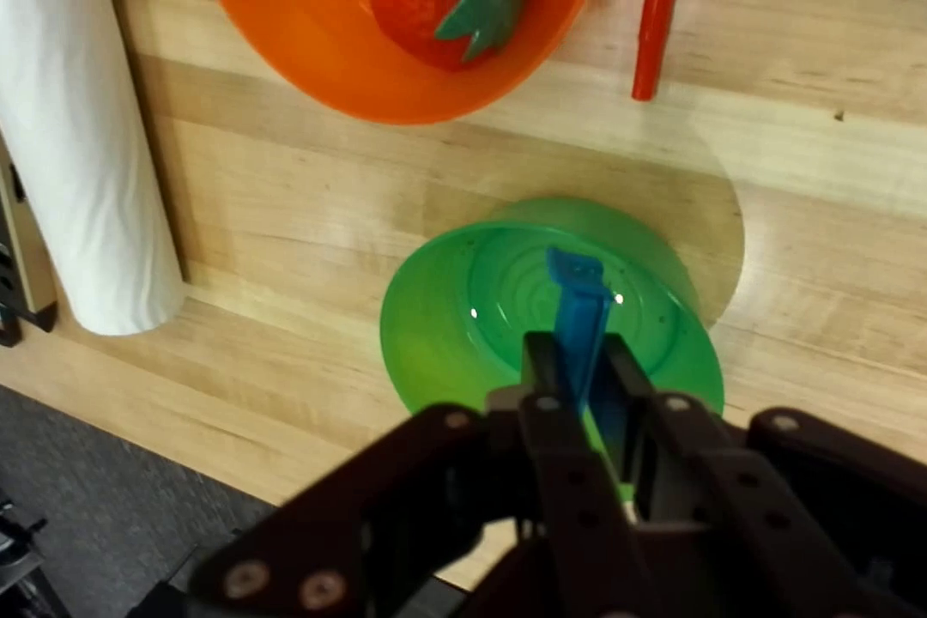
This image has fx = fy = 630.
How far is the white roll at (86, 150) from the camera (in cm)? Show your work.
Physical span: about 6.3 cm
Edge pixels: (18, 177), (143, 128)
Apparent span = sqrt((143 - 18)^2 + (177 - 128)^2) = 134 px
Depth = focal length * physical span / apparent span = 630 * 6.3 / 134 = 29.6 cm
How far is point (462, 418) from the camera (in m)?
0.119
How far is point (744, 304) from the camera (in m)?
0.228
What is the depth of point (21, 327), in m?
0.461
